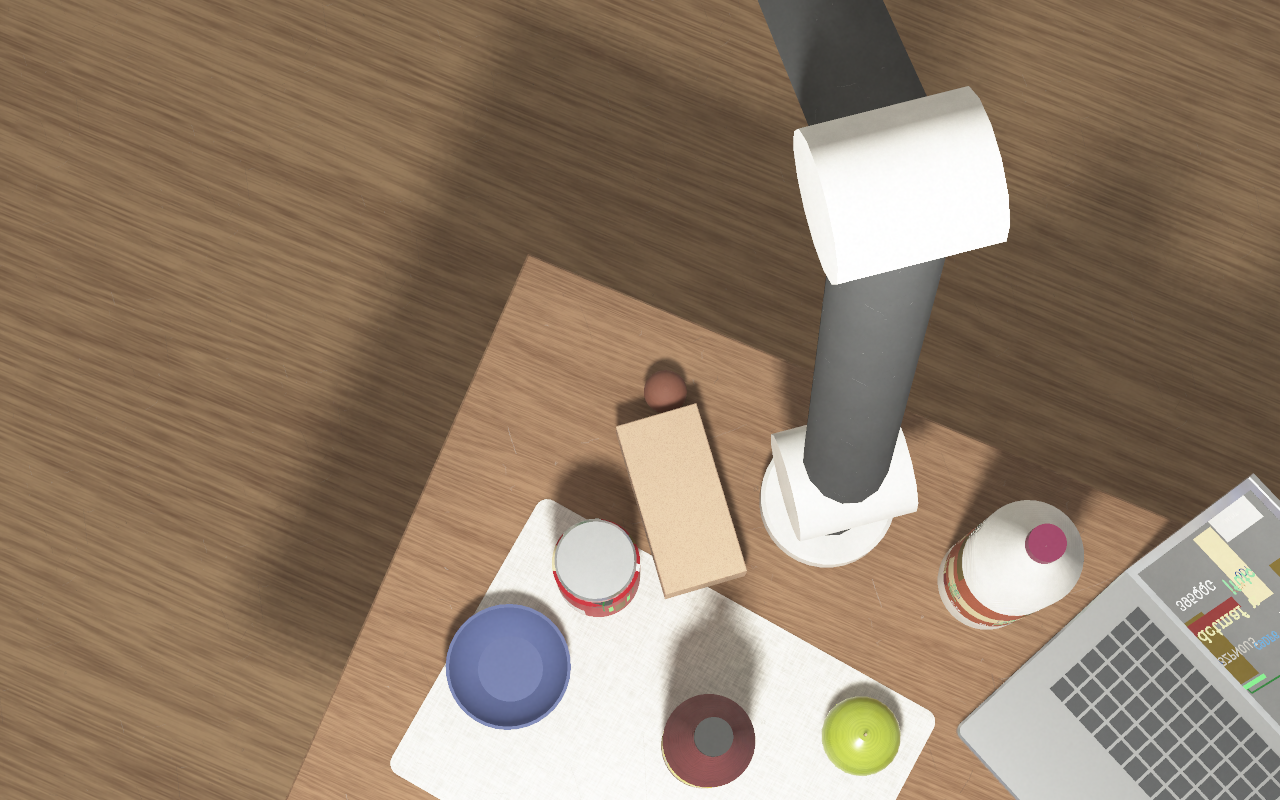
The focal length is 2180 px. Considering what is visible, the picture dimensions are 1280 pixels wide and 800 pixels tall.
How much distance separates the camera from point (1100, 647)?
1.976 meters

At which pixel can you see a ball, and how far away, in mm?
[665, 391], 1991 mm

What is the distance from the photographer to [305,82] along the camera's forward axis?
2.904m

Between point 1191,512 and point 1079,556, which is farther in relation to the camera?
point 1191,512

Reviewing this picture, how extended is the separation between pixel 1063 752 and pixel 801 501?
38.2 cm

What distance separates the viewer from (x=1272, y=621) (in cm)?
189.4

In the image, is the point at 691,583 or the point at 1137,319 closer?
the point at 691,583

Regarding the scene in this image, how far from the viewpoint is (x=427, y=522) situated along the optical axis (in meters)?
2.010

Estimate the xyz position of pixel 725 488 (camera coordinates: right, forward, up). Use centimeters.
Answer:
(7.9, 201.5, -8.2)

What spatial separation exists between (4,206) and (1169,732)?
169.1 cm

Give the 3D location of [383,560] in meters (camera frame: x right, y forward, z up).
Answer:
(-0.328, 2.789, -0.205)

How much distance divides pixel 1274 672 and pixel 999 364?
3.144ft

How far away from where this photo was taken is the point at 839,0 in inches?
51.45

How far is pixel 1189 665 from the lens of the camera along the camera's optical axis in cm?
197.3

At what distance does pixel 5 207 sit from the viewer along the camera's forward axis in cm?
287.3

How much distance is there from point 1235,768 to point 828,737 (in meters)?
0.371

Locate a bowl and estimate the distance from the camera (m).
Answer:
(508,667), 1.980 m

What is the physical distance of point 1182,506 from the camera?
2.801m

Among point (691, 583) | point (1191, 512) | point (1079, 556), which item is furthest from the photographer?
point (1191, 512)
